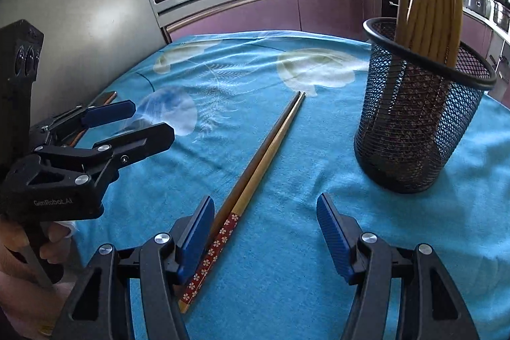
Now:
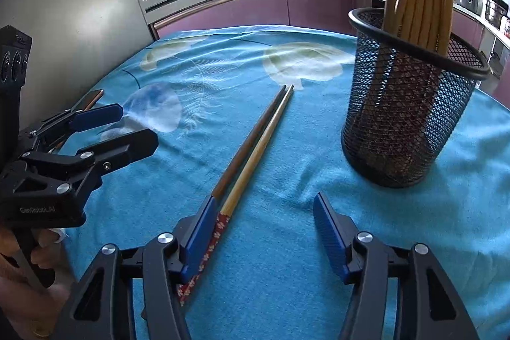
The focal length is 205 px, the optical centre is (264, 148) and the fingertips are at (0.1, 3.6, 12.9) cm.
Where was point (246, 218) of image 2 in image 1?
[260, 220]
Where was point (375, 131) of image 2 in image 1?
[387, 138]
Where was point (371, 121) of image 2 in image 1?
[383, 128]
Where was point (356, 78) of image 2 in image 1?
[369, 87]
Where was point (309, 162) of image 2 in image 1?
[323, 167]
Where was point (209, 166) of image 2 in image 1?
[225, 169]
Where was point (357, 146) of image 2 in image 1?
[369, 152]
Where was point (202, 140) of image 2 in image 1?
[218, 144]
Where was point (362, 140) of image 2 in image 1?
[375, 147]
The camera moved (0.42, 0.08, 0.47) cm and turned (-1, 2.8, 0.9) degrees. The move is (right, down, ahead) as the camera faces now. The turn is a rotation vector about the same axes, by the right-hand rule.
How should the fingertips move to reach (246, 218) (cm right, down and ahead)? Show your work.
In image 1: (260, 220)
Lens distortion: small
Without the rotation = (260, 220) rotated by (1, -2.8, -0.9) degrees = (251, 216)
Parallax in x = 251 − 246 = 5 px, too small to triangulate
Estimated depth ≈ 12.6 cm
Right of the camera ≈ -1.1 cm
Down from the camera ≈ 4.5 cm
Offset = (right, down, depth) − fingertips = (-1.1, 4.5, 12.6) − (0.1, 3.6, 12.9) = (-1.2, 0.9, -0.3) cm
Between the fingers? yes
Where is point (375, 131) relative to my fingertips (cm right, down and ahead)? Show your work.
In image 1: (387, 138)
Lens distortion: too large to triangulate
Estimated depth ≈ 11.1 cm
Right of the camera ≈ 6.7 cm
Down from the camera ≈ -1.0 cm
Offset = (right, down, depth) − fingertips = (6.7, -1.0, 11.1) − (0.1, 3.6, 12.9) = (6.6, -4.6, -1.8) cm
Between the fingers? no
